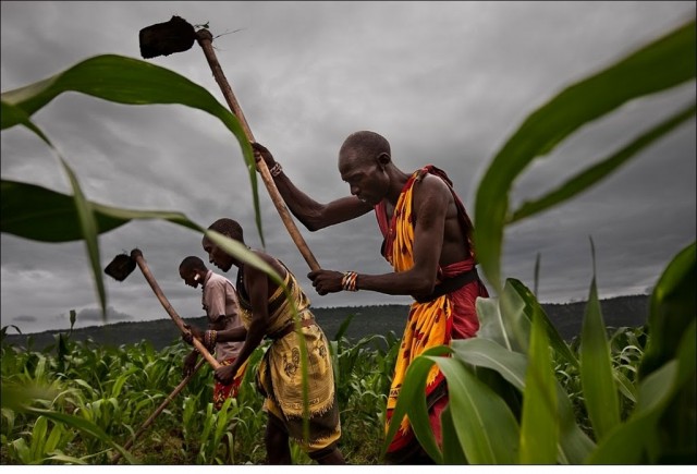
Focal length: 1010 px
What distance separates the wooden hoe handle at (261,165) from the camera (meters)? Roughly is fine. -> 3.9 m
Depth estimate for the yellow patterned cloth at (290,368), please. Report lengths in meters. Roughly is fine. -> 4.9 m
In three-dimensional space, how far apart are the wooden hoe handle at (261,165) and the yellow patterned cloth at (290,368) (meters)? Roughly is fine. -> 1.3 m
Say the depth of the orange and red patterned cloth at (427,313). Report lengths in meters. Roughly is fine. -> 3.7 m
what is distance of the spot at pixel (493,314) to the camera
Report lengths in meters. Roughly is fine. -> 2.2 m
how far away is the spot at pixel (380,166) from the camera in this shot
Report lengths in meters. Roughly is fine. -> 4.0 m
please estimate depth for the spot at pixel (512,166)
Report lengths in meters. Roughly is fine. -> 1.7 m
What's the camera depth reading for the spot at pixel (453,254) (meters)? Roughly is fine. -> 3.8 m
